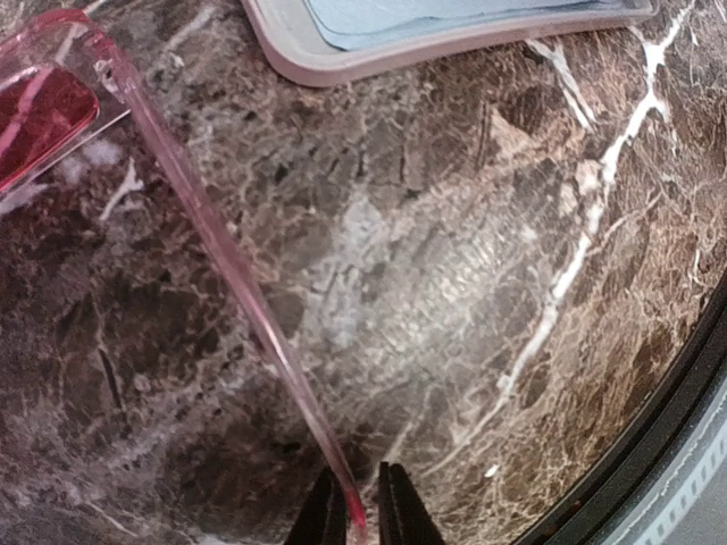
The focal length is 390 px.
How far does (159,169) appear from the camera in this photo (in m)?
0.088

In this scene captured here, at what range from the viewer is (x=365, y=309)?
0.101 metres

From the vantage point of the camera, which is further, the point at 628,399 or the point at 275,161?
the point at 628,399

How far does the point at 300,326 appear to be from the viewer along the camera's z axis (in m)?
0.098

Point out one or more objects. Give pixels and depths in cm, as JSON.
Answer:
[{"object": "chunky translucent red-pink sunglasses", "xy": [212, 244], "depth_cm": 9.2}]

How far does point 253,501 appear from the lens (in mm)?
99

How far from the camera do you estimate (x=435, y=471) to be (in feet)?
0.359

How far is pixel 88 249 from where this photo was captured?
86 millimetres

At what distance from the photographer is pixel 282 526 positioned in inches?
4.00

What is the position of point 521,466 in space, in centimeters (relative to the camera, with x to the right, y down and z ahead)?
(5.9, 6.7, 11.6)

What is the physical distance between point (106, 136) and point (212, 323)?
5.8cm

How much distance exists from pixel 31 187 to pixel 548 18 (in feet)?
0.542

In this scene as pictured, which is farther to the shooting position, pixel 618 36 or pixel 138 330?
pixel 618 36

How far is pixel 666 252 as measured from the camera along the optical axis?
124 mm

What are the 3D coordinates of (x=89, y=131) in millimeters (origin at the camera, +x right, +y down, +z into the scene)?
(-71, -38, 83)

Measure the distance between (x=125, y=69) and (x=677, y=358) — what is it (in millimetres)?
234

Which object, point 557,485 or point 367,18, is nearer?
point 367,18

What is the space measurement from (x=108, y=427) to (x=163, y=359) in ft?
0.095
